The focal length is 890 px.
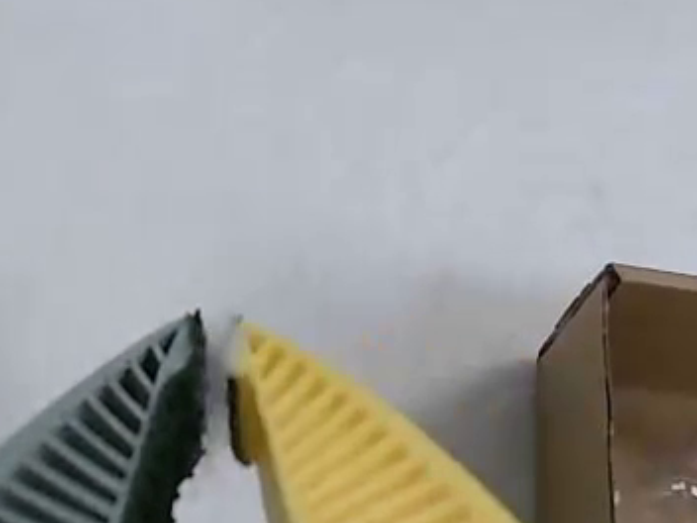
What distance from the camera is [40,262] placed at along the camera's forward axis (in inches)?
9.93

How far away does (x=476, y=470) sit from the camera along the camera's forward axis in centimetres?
24.2

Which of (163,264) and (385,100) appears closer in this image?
(163,264)

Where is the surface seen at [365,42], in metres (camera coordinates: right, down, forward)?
(0.006, -0.078, 0.317)

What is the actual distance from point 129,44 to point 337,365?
0.445 feet

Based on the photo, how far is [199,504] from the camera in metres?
0.225

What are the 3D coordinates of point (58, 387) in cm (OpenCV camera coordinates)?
(-7.7, 3.3, 23.5)

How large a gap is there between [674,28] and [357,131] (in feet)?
0.449

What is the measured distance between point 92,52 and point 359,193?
10.5 cm

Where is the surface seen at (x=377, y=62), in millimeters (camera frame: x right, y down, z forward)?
(10, -70, 314)

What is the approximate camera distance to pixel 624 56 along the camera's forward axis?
33.3cm

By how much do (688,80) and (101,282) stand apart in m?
0.220

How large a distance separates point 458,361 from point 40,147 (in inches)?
5.63

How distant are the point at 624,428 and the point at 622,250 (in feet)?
0.198

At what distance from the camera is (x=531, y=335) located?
26.6cm

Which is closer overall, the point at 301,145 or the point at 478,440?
the point at 478,440

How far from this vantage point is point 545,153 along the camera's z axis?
0.994 feet

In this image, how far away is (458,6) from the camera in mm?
335

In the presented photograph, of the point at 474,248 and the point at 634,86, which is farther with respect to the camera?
the point at 634,86

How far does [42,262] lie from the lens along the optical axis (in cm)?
25.2

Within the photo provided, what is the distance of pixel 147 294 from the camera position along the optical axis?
0.253m
